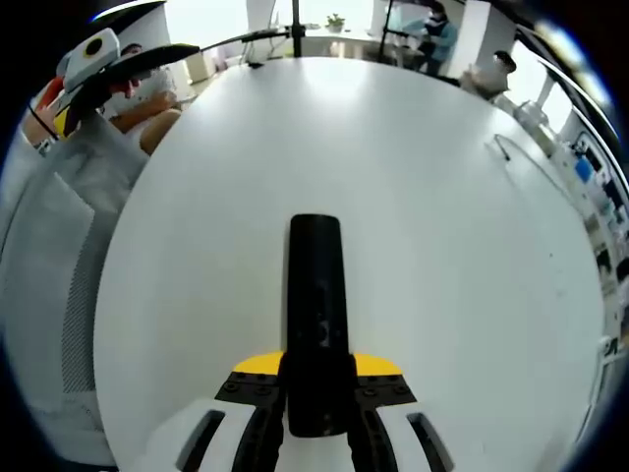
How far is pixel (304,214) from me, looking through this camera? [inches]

5.9 in

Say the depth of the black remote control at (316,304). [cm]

11.8 cm

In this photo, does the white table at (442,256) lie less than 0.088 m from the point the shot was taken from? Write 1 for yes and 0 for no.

0

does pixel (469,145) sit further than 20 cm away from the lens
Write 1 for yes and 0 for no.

1

